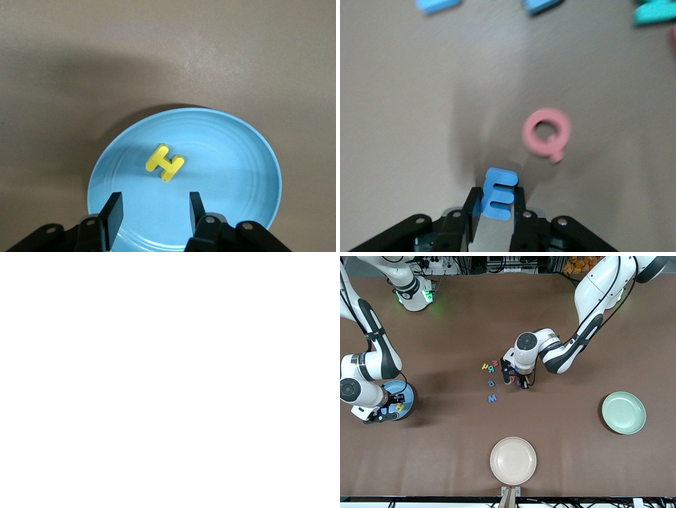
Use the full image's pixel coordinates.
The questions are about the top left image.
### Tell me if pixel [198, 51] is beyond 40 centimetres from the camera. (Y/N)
N

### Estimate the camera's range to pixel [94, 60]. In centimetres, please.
Roughly 18 centimetres from the viewpoint.

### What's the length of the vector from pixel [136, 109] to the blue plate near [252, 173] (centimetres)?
Just about 14 centimetres.

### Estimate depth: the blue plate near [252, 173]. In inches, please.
It's 9 inches away.

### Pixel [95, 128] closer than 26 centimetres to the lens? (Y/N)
Y

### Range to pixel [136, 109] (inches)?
The depth is 8 inches.

